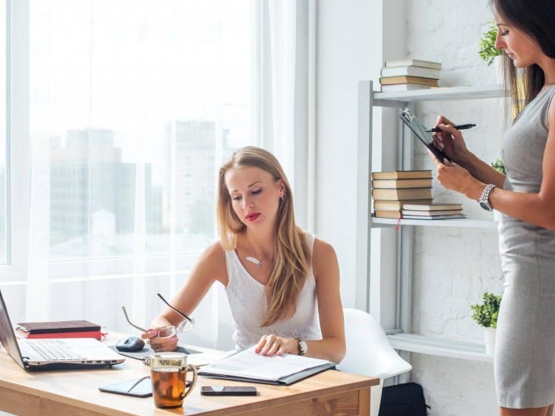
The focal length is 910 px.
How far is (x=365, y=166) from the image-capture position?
3.35 meters

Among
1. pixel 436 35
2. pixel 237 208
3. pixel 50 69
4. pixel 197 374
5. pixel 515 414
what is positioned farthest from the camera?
pixel 436 35

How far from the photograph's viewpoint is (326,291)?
2503 millimetres

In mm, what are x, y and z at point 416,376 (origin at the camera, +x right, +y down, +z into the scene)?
(563, 682, 3683)

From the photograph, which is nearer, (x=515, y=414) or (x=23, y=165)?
(x=515, y=414)

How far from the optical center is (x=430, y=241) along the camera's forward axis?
3.64 m

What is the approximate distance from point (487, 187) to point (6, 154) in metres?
1.60

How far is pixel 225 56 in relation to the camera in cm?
355

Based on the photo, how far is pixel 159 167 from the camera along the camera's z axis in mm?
3329

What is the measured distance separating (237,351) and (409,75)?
148cm

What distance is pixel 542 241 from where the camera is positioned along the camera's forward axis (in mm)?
2132

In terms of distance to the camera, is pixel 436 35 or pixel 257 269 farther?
pixel 436 35

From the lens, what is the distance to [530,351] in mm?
2112

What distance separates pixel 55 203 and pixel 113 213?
0.23 m

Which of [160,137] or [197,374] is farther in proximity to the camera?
[160,137]

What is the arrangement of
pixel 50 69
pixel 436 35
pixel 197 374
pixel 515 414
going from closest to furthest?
pixel 197 374 < pixel 515 414 < pixel 50 69 < pixel 436 35

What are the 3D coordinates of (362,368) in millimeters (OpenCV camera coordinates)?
(267, 505, 2848)

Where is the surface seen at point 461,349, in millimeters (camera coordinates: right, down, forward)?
(667, 513, 3294)

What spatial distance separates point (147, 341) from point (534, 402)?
945mm

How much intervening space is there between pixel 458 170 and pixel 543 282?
390 millimetres

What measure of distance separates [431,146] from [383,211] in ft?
3.01

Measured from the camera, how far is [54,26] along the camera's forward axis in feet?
9.91

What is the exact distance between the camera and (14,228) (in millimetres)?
2965
